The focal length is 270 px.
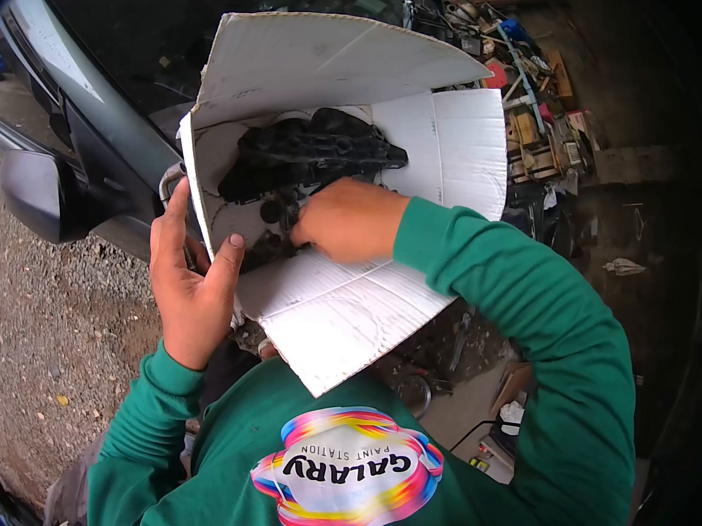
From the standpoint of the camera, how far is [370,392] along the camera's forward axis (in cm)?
33.9

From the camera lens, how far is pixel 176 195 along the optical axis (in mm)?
202

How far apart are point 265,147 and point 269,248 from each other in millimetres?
150

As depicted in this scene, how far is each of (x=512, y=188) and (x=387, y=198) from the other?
242.6cm

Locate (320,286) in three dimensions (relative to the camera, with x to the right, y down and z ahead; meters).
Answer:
(-0.036, 0.028, 0.314)

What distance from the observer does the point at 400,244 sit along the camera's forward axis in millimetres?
251

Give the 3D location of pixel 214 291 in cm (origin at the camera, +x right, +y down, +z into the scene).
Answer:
(-11.2, 2.3, 20.0)

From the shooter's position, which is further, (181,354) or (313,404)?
(313,404)

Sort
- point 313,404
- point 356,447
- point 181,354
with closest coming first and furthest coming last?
point 181,354 < point 356,447 < point 313,404

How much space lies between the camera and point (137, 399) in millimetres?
187

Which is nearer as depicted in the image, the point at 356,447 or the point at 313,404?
the point at 356,447

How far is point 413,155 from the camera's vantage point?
41.1 centimetres

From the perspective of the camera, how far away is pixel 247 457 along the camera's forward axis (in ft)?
0.65

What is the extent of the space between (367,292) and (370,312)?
0.113 feet

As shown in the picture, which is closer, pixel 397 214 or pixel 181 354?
pixel 181 354

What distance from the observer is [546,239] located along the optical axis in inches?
85.69

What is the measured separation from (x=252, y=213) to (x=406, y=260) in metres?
0.23

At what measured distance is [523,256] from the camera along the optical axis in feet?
0.68

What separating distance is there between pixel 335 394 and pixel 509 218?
7.101ft

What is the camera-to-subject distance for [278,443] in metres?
0.23

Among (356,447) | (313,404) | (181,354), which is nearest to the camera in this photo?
(181,354)

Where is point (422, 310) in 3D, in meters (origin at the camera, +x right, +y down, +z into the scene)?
(0.073, 0.048, 0.267)

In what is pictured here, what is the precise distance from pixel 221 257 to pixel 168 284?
0.05 metres
